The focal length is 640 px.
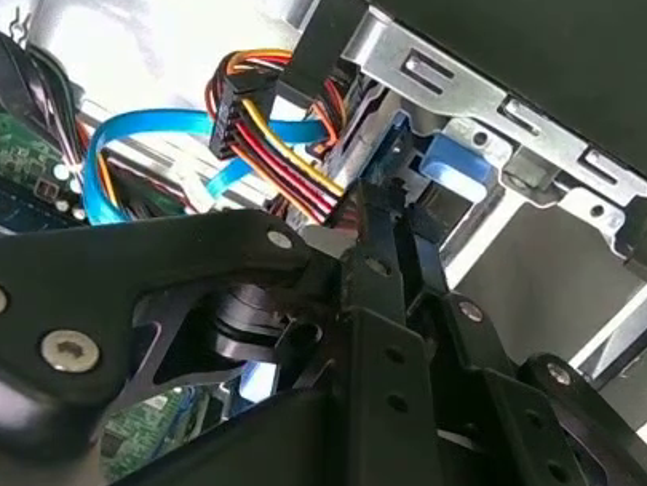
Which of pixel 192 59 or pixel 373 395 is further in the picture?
pixel 192 59

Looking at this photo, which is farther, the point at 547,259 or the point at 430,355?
the point at 547,259

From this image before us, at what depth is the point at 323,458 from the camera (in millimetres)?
79

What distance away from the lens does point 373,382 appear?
0.086 m

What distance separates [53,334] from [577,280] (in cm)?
17.6

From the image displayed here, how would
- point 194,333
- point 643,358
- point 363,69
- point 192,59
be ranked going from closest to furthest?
point 194,333
point 363,69
point 643,358
point 192,59

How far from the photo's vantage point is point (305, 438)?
8.1cm

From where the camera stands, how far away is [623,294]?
0.164 m

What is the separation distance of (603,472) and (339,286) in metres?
0.056

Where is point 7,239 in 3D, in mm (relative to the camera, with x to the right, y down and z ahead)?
(-41, 0, 84)

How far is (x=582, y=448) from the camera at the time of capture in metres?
0.109

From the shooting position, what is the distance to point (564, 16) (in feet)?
0.397

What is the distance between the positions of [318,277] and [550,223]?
16.9cm

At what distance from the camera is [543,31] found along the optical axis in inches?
4.83

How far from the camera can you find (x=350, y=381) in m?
0.085

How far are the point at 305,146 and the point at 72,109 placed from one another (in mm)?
97

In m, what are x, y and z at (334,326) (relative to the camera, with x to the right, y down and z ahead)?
(0.002, 0.014, 0.106)

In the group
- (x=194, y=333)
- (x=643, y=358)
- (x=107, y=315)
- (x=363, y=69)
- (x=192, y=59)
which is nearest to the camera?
(x=107, y=315)

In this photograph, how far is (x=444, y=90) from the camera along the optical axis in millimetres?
135

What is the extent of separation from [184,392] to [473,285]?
0.192m

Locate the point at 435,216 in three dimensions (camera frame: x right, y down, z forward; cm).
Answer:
(2.9, -0.7, 16.4)

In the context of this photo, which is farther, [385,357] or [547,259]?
[547,259]

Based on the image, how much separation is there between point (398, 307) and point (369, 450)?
0.151ft
